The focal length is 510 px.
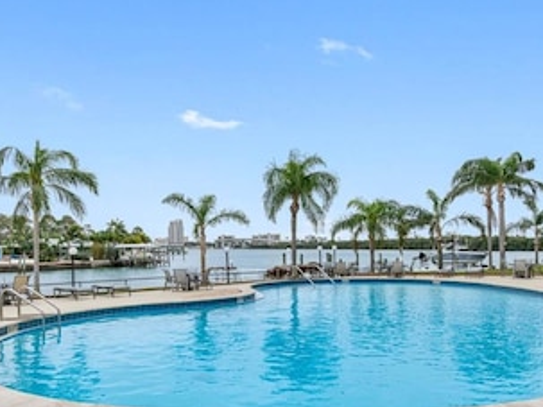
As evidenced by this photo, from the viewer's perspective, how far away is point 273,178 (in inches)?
950

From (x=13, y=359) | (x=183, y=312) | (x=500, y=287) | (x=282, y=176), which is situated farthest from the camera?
(x=282, y=176)

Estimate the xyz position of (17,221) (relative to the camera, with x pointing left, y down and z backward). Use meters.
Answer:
(10.22, 0.78, -20.15)

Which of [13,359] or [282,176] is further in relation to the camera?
[282,176]

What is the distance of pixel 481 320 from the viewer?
13012 millimetres

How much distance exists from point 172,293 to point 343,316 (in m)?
6.96

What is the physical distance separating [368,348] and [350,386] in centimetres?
251

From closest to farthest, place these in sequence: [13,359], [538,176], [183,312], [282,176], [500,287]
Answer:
[13,359] < [183,312] < [500,287] < [282,176] < [538,176]

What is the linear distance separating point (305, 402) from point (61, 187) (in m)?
15.5

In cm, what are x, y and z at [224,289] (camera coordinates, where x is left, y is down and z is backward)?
(176, 326, -1876)

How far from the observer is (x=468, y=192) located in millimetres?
29218

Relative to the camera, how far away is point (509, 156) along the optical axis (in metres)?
28.1

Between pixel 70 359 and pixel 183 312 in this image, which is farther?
pixel 183 312

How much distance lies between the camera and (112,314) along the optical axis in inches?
523

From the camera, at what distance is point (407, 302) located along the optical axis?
656 inches

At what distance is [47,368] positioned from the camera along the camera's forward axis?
817 cm

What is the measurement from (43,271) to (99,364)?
70.2m

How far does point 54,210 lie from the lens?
19.6 m

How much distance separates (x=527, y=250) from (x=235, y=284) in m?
65.3

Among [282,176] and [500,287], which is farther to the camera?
[282,176]

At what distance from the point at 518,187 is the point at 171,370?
25488 mm

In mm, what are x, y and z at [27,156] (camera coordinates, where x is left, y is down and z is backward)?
(8884, -1631, -18500)

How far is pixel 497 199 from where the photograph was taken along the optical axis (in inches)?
1140
